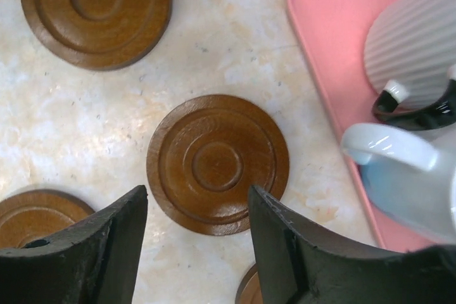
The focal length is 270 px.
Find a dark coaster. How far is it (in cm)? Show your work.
Location: (218, 152)
Edge pixels: (165, 212), (266, 114)
Size in the image = sqrt((266 - 165)^2 + (212 - 114)^2) = 141 px
True size ≈ 11.0 cm
Distance from the camera = focal length * true size / size in the image = 270 * 11.0 / 141 = 21.1 cm
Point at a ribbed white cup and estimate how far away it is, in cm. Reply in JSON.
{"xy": [420, 37], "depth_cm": 15.2}
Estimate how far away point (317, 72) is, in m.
0.208
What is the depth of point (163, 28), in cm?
20.4
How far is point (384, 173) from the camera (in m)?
0.174
